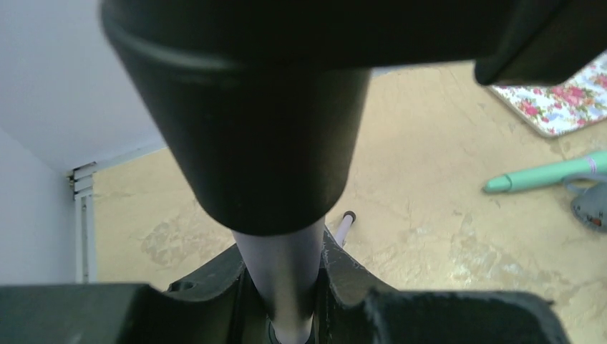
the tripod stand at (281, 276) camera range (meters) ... 0.084
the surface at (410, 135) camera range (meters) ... 0.594
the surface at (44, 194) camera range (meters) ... 0.523
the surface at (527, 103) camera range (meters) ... 0.624
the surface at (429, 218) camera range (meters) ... 0.496
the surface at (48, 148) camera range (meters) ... 0.541
